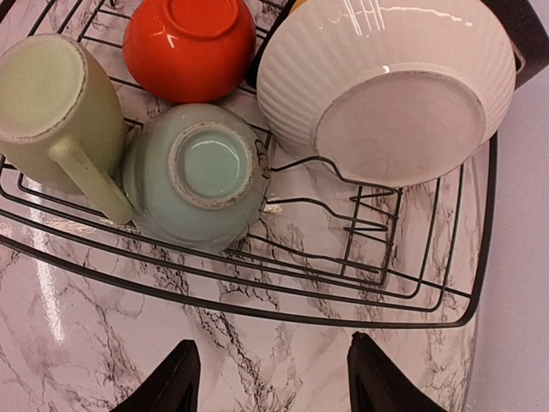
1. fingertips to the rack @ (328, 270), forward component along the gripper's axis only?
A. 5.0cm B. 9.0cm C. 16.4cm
C
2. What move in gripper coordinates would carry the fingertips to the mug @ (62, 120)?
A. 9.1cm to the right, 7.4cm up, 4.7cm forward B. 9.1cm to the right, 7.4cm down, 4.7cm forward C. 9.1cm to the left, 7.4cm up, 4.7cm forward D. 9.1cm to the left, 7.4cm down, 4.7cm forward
C
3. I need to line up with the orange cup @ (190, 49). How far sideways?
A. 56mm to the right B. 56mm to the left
B
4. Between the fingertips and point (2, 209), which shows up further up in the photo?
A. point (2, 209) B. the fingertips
A
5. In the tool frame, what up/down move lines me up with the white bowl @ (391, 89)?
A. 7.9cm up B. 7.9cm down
A
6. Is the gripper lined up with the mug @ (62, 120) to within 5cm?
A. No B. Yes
A
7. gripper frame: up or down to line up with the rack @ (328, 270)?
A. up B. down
B
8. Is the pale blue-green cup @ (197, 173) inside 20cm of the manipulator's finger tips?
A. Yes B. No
A
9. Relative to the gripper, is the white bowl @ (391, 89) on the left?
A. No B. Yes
A
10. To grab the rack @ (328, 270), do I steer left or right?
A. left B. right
B
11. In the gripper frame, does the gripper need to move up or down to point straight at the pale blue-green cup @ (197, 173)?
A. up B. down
A
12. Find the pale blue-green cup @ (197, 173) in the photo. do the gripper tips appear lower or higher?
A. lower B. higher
A
